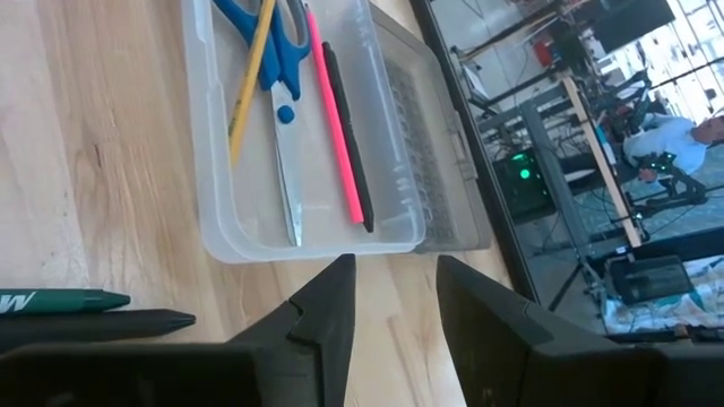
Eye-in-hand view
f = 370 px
> If you flipped this picture across its vertical axis, on which side of the yellow pencil at (240, 114) would the green pen at (24, 300) be: left or right?
right
> If an outpainting tool extended the scene outward past the black pen at (330, 58), away from the green pen at (24, 300), which border would grow, left or right?
right
> With equal real widths, which would appear narrower in the image: the green pen at (24, 300) or the black pen at (330, 58)?
the black pen
> Should someone behind the camera, looking the same way, grab the yellow pencil at (240, 114) with their left or right hand to avoid reaching across their body?
left
> Reading the picture downward from its upper edge, which comes last, the yellow pencil at (240, 114) or the green pen at (24, 300)?
the green pen
> Scanning upward from the bottom edge of the image, which of the black pen at (330, 58) or the green pen at (24, 300) do you hit last?
the black pen
